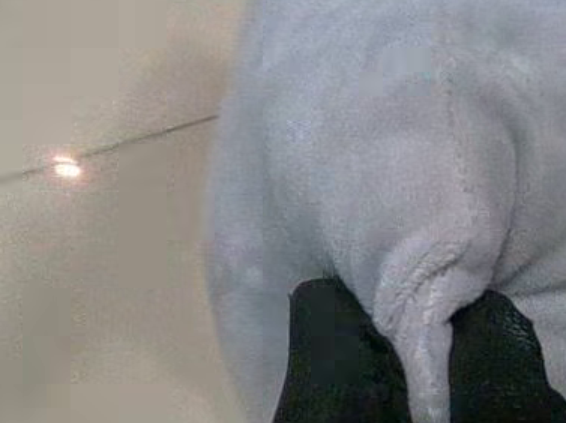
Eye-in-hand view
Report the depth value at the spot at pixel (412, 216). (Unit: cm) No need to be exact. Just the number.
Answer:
8
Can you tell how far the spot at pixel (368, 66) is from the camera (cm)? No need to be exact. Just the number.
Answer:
10
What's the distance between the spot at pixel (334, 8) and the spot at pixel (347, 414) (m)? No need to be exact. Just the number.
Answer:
0.09
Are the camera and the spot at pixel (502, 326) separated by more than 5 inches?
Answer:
no
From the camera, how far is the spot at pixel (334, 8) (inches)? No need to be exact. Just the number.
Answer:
5
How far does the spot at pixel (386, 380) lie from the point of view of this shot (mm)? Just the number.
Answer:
64
